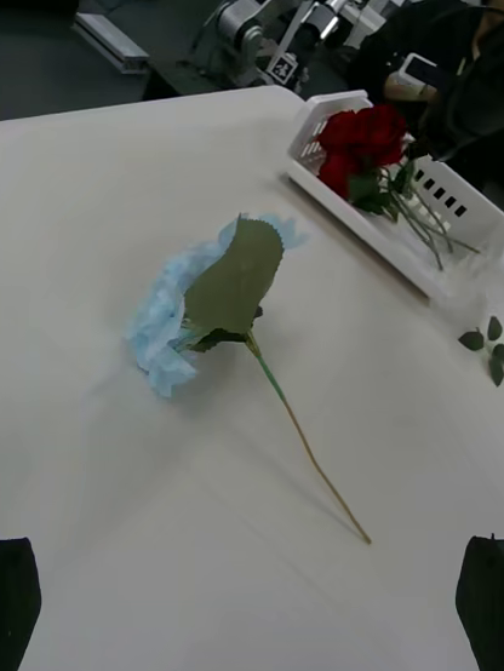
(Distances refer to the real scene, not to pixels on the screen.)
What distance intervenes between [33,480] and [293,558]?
19.0cm

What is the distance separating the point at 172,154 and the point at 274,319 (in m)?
0.280

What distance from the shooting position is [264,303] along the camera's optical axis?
1.714ft

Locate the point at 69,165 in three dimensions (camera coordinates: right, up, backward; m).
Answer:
(-0.197, 0.184, -0.503)

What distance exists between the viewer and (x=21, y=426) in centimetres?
31.3

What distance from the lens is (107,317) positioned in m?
0.403

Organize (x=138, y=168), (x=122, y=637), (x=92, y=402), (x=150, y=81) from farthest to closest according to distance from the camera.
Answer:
1. (x=150, y=81)
2. (x=138, y=168)
3. (x=92, y=402)
4. (x=122, y=637)

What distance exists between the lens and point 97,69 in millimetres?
2263

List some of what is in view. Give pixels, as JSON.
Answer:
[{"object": "person", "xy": [471, 39]}]

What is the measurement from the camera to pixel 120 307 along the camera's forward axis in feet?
1.371

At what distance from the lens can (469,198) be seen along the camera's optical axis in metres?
0.838

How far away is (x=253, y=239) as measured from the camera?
0.999 ft

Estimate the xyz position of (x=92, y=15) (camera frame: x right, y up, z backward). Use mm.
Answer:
(-848, 1709, -2437)

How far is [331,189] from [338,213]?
0.218ft

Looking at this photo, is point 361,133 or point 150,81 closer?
point 361,133

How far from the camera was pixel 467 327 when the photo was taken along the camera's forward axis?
28.73 inches

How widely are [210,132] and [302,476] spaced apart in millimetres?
544

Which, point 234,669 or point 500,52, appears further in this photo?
point 500,52
